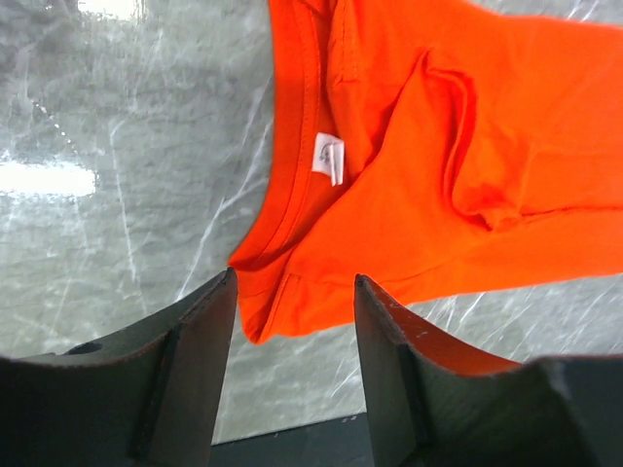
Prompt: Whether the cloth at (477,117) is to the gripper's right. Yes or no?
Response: Yes.

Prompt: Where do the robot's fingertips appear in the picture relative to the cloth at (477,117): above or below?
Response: Below.

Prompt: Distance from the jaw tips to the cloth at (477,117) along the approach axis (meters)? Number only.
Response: 0.145

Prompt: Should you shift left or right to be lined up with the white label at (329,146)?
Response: right

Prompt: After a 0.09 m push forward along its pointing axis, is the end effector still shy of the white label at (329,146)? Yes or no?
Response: Yes.

